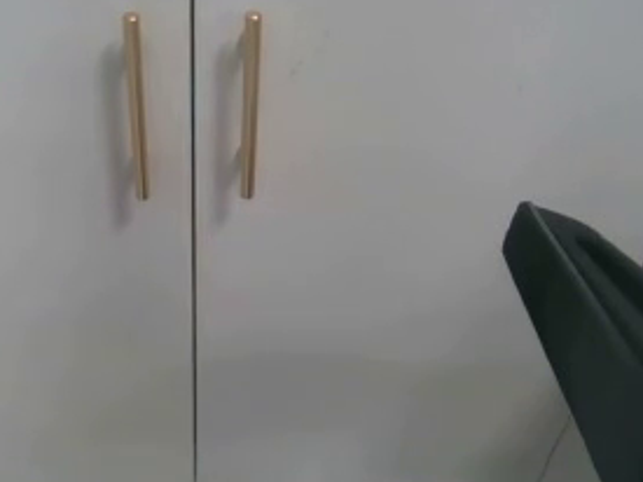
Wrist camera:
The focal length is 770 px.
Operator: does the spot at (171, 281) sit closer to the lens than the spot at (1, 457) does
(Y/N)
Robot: Y
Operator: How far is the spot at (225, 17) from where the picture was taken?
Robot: 49.0cm
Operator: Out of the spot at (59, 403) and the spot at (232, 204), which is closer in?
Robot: The spot at (232, 204)
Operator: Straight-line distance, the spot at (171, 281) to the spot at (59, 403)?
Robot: 19.0cm
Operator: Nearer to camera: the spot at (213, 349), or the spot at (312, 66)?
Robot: The spot at (312, 66)
